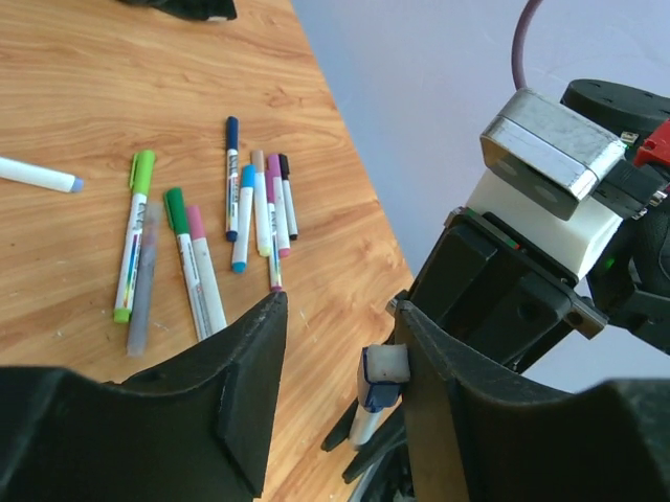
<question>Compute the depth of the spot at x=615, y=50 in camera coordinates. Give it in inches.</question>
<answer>20.9</answer>
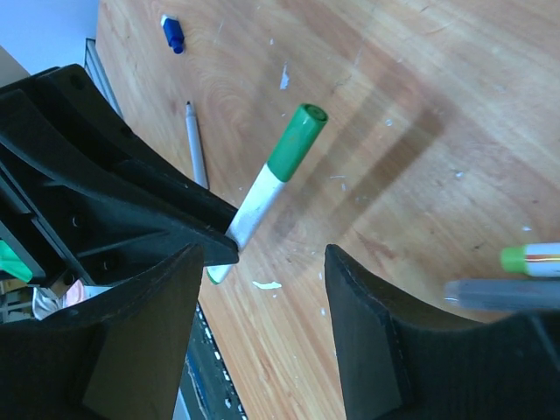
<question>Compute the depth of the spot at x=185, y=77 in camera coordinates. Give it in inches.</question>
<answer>12.4</answer>
